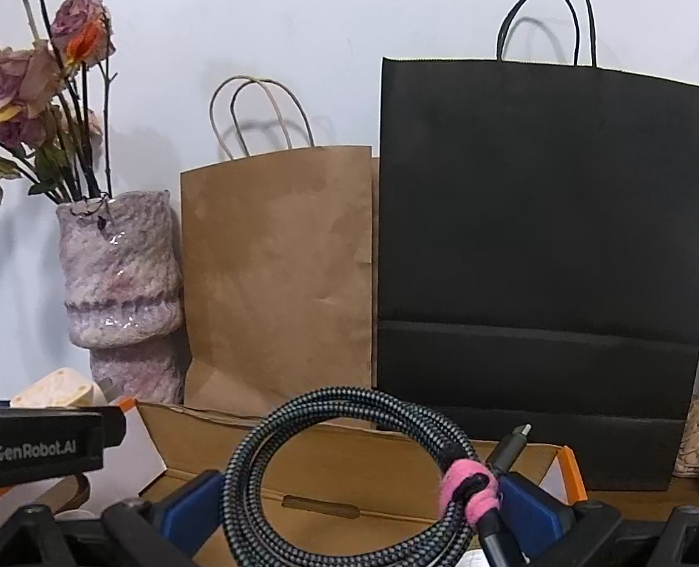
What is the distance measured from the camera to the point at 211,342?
45.6 centimetres

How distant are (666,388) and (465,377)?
0.162 meters

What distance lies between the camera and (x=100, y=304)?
0.404 meters

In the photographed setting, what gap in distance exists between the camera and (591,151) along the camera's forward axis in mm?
290

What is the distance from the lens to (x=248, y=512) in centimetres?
12.8

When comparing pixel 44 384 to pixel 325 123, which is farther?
pixel 325 123

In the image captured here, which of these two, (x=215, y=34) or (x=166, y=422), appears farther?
(x=215, y=34)

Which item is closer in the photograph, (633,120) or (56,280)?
(633,120)

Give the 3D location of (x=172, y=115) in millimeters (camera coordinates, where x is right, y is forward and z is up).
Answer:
(-204, 493, 203)

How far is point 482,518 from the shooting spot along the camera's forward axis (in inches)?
4.40

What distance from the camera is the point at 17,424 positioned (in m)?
0.099

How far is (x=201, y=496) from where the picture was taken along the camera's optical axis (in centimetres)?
11.3

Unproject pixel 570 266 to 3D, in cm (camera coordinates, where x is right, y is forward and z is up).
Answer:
(15.6, 30.5, 1.7)

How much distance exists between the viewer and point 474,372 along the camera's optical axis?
33.2cm

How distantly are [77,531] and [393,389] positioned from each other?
294 millimetres

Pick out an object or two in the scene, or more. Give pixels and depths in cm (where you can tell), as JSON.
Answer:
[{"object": "box", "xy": [362, 454], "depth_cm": 29.5}, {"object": "coiled black braided cable", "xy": [343, 497]}, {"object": "pink strap", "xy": [452, 484], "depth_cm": 12.5}]

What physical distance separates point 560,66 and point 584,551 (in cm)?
32.9

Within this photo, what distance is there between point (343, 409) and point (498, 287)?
0.200 m
